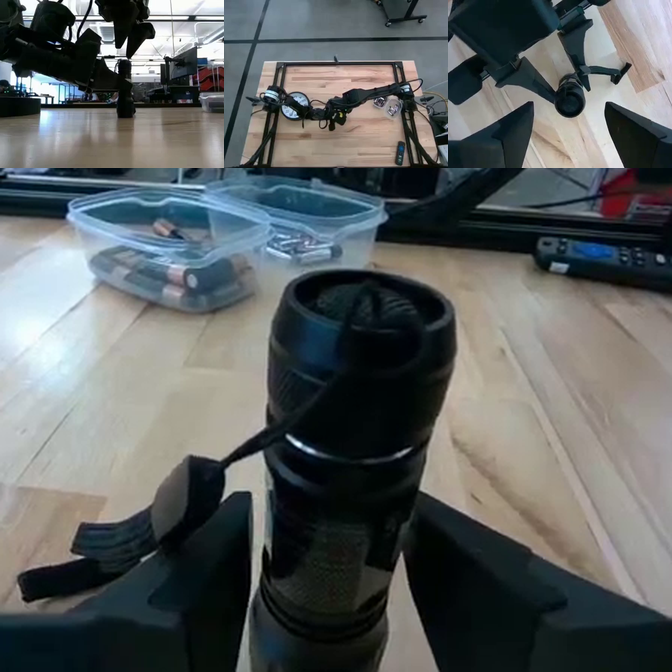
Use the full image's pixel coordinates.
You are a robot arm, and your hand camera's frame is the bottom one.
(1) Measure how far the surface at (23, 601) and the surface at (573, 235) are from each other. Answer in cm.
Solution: 50.7 centimeters
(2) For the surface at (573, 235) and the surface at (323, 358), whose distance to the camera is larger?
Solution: The surface at (573, 235)
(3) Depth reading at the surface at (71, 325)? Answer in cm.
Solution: 28.7 centimeters
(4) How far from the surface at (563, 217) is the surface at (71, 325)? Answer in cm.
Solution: 46.2 centimeters
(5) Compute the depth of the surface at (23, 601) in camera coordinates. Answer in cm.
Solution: 14.0 centimeters
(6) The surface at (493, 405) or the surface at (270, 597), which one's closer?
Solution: The surface at (270, 597)
